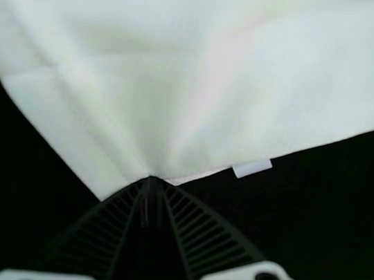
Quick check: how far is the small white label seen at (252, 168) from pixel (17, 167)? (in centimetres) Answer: 10.4
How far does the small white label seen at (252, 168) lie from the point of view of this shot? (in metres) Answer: 0.153
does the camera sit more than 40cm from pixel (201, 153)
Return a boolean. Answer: false
